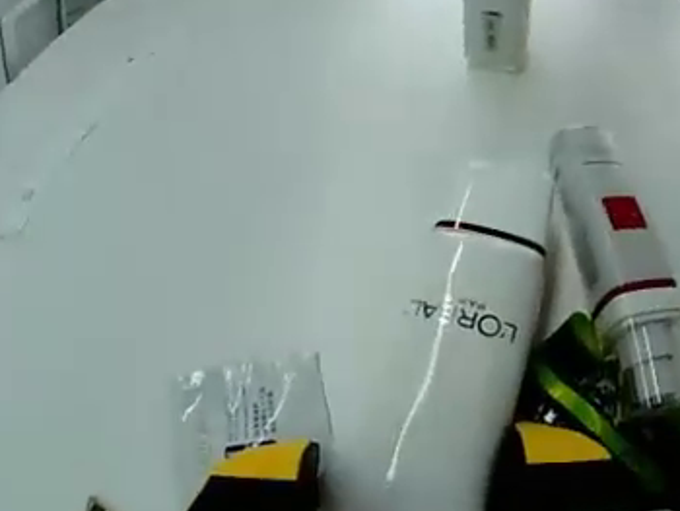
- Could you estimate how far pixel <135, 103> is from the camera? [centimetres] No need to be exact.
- 32 cm
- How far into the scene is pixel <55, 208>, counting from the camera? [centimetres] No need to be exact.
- 26 cm
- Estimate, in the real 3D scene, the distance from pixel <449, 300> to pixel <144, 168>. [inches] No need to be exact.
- 9 in
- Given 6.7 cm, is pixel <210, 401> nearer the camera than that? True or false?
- false
